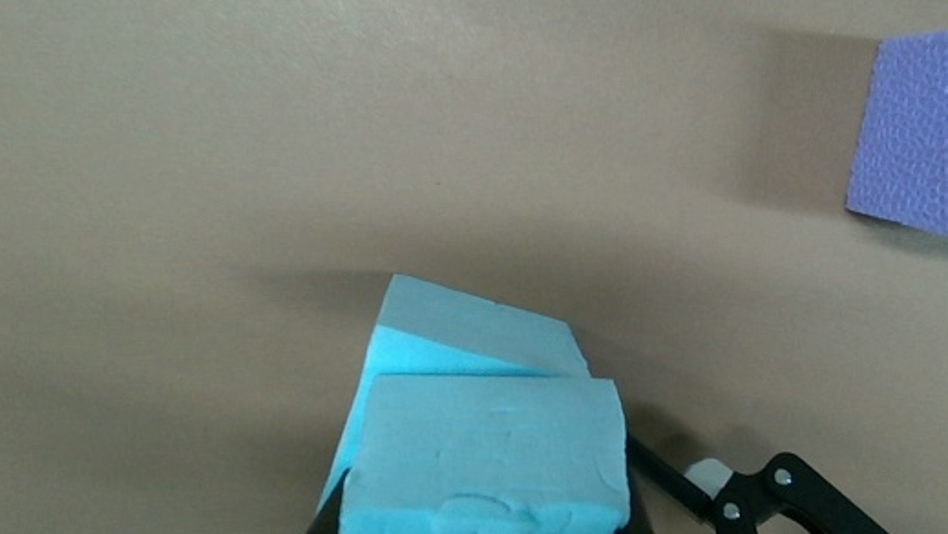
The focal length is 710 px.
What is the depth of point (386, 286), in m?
0.239
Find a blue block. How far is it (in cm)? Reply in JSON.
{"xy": [484, 507], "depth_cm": 12.7}
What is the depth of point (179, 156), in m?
0.225
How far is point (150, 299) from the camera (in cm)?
23.2
